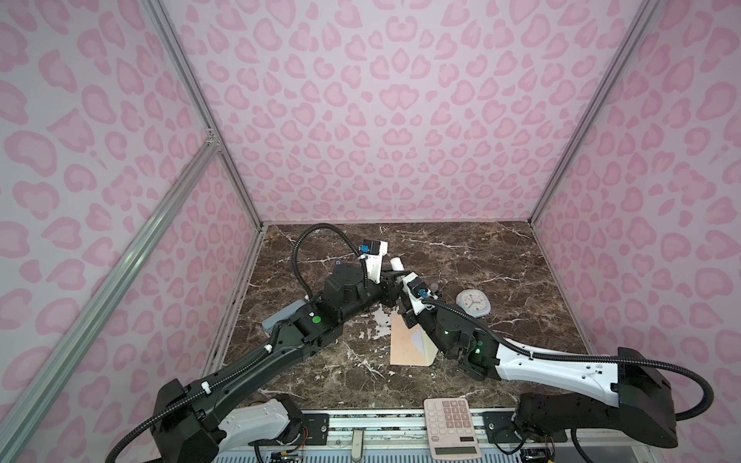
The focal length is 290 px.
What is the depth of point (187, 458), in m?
0.39
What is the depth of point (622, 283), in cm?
83.5
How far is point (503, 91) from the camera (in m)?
0.87
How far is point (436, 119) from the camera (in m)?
0.94
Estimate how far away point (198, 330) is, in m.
0.89
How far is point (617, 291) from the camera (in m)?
0.85
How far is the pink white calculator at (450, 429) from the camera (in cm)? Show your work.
True span ~ 12.4 cm
Edge pixels: (426, 432), (474, 426)
Span in the image = sqrt((474 - 426)**2 + (432 - 426)**2) = 48 px
Depth = focal length * true span / span in the image = 290 * 12.4 / 48 = 74.9 cm
